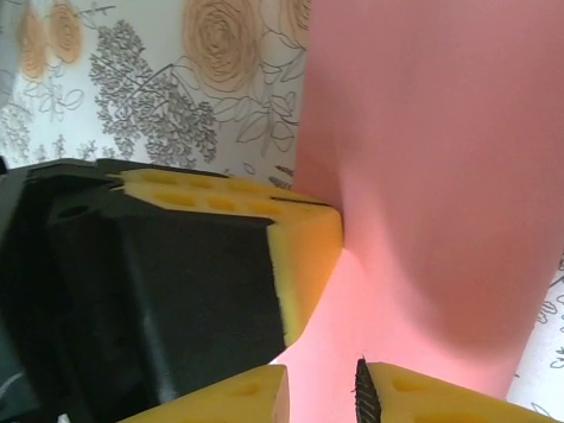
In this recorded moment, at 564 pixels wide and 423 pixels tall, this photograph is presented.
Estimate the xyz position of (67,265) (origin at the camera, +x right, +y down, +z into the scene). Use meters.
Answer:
(-0.044, 0.011, 0.098)

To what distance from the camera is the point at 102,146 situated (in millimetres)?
230

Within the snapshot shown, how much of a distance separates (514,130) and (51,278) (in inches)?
4.29

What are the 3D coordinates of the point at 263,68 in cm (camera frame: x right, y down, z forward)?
(-0.6, -4.6, 15.1)

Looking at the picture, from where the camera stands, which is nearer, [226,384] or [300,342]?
[226,384]

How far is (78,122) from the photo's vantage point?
23.8cm

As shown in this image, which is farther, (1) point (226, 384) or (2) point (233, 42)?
(2) point (233, 42)

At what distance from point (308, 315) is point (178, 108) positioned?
0.101 meters

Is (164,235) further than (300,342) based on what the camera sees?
No

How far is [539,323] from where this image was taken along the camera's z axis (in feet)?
0.372

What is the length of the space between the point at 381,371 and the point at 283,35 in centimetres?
10.4

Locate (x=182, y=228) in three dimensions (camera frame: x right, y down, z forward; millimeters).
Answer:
(-21, 4, 101)

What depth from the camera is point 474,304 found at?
0.119 metres

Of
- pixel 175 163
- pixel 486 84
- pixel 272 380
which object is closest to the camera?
pixel 272 380

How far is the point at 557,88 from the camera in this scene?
3.69 inches

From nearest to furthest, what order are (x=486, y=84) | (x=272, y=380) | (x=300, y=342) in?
(x=272, y=380), (x=486, y=84), (x=300, y=342)

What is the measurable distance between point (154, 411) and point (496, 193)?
0.283 feet

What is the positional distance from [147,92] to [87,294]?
0.378 feet

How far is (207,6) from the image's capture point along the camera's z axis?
0.524ft

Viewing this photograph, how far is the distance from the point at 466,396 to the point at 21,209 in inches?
3.70

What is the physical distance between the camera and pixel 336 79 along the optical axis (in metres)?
0.133

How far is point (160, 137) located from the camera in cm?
19.7

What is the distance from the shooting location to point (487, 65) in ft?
0.332
